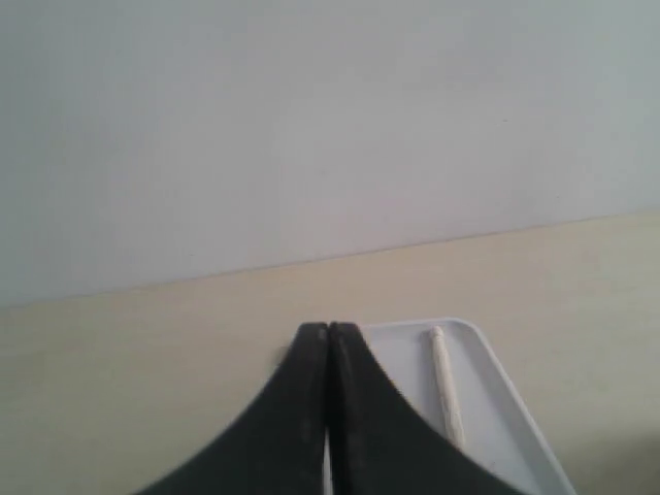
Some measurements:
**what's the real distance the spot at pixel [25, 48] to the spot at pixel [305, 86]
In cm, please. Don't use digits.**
Twenty-seven centimetres

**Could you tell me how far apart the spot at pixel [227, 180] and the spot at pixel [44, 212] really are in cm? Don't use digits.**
Twenty centimetres

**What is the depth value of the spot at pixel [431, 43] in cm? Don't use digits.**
Fifty-six centimetres

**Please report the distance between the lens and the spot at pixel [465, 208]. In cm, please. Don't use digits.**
Sixty-eight centimetres

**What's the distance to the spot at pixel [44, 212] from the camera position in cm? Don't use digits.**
Fifty-seven centimetres

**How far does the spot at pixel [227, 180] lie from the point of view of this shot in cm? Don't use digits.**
Fifty-nine centimetres

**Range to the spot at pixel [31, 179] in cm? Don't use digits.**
Fifty-five centimetres

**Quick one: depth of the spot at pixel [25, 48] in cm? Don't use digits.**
Forty-eight centimetres

